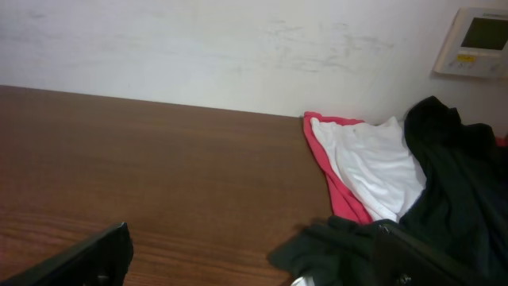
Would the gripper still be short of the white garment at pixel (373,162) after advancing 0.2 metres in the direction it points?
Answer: Yes.
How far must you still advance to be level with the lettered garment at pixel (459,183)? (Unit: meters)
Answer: 0.26 metres.
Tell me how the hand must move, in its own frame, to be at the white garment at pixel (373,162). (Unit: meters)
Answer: 0.22 metres right, 0.16 metres down and 0.34 metres forward.
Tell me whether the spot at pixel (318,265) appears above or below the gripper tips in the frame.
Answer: Below.
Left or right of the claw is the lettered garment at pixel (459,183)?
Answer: Right.
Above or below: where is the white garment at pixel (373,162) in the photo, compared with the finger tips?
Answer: Above.
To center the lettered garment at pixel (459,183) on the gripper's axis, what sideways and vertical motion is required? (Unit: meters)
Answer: 0.32 metres right and 0.15 metres down.
